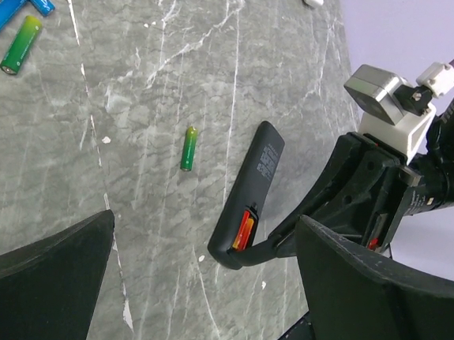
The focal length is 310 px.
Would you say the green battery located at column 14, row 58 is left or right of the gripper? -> left
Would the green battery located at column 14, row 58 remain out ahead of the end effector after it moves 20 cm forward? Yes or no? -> No
